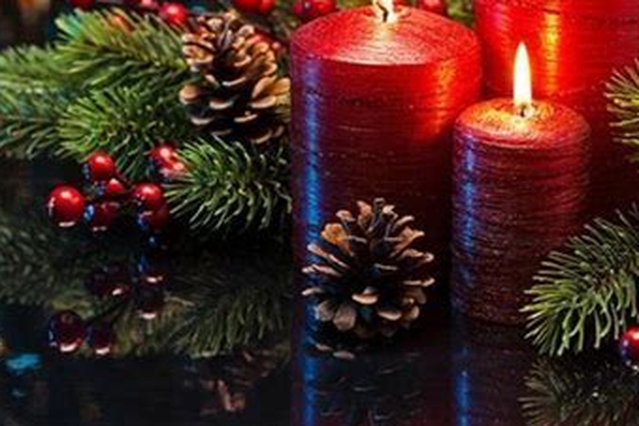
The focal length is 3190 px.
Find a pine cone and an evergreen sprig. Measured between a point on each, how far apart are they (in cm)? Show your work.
Pine cone: pixel (368, 272), depth ≈ 113.4 cm
Evergreen sprig: pixel (232, 187), depth ≈ 121.2 cm
Difference in the image plane ≈ 5.8 cm
Depth difference = 121.2 − 113.4 = 7.8 cm
Straight-line distance = √(difference in the image plane² + depth difference²) = √(5.8² + 7.8²) = 9.7 cm
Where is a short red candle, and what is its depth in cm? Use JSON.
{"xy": [377, 115], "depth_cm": 113.9}
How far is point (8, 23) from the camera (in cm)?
152.2
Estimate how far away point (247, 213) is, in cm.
123.1
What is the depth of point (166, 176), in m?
1.22
